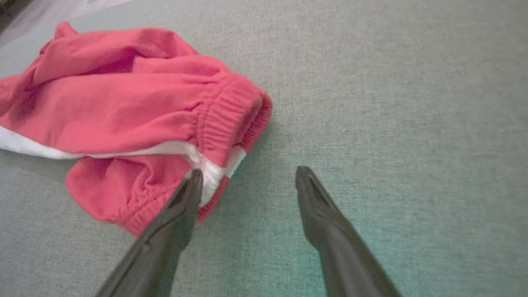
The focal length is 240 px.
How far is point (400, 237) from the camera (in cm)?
12.6
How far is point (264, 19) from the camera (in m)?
0.234
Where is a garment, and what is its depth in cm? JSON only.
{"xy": [126, 106], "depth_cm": 14.4}
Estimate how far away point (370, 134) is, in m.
0.153
